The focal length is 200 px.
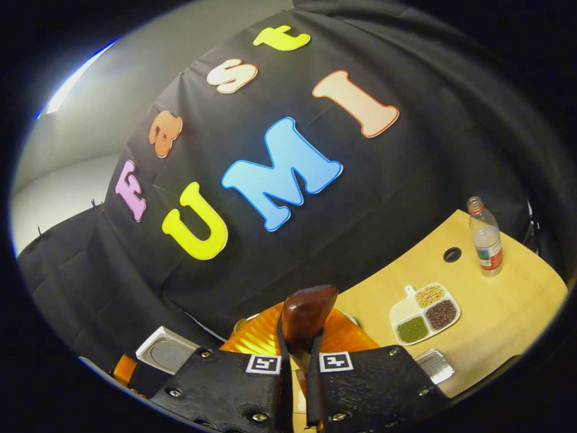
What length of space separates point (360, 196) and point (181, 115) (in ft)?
2.703

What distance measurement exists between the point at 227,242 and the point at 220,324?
1.785 ft

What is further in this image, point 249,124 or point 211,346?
point 211,346

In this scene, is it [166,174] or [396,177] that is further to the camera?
[166,174]

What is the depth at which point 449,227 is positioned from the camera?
445 millimetres

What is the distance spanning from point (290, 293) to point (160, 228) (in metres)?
0.673

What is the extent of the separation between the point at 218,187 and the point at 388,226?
62.3 cm

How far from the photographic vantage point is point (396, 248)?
601 millimetres

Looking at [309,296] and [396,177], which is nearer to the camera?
[309,296]

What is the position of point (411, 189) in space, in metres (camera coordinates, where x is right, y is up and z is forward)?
(0.405, 0.106, 0.538)

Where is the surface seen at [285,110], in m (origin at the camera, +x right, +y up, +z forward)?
(-0.013, 0.405, 0.557)

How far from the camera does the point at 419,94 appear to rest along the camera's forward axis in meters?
0.401

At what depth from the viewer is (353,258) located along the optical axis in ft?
2.108

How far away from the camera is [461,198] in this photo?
0.492 meters

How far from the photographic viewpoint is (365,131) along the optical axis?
52.2 centimetres

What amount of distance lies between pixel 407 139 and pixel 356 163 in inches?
8.30

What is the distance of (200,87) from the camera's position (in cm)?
58.6

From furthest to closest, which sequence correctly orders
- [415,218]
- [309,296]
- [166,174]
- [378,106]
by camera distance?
[166,174], [415,218], [378,106], [309,296]

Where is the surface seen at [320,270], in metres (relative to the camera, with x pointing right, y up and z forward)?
(0.116, -0.228, 0.679)

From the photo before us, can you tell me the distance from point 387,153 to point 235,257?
2.287 feet

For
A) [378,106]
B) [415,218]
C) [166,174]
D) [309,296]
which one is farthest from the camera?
[166,174]

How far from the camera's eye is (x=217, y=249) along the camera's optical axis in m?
0.737

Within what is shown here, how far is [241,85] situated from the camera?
21.95 inches
